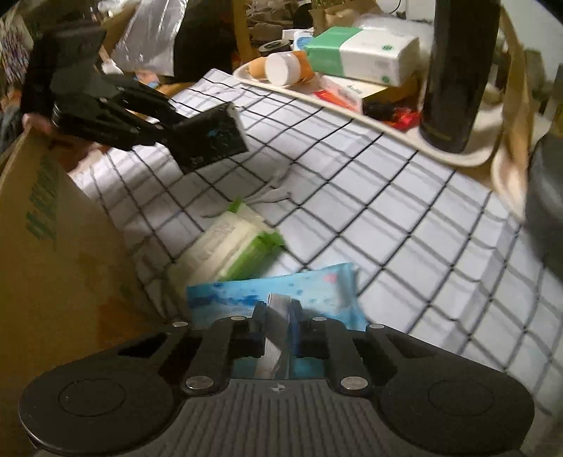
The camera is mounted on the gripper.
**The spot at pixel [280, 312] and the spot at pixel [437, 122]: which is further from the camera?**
The spot at pixel [437, 122]

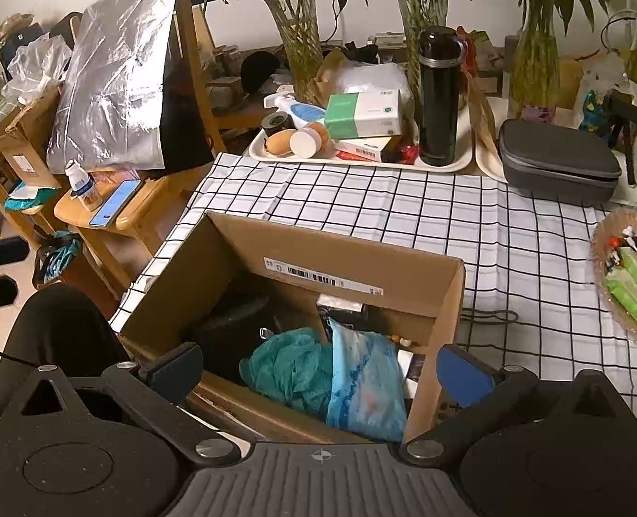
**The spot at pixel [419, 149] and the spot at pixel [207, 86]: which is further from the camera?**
The spot at pixel [207, 86]

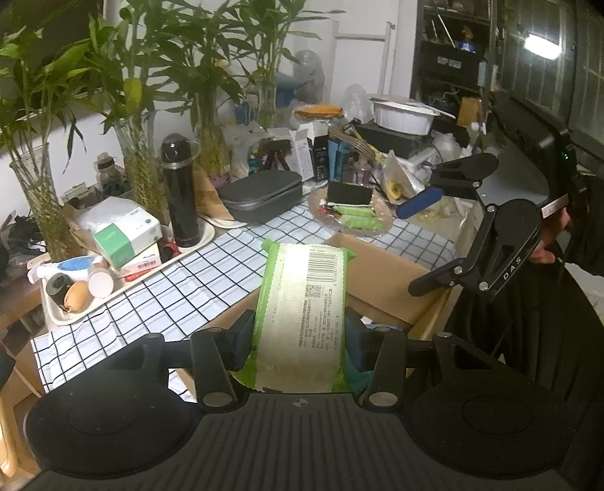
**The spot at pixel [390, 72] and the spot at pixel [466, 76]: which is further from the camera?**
The spot at pixel [390, 72]

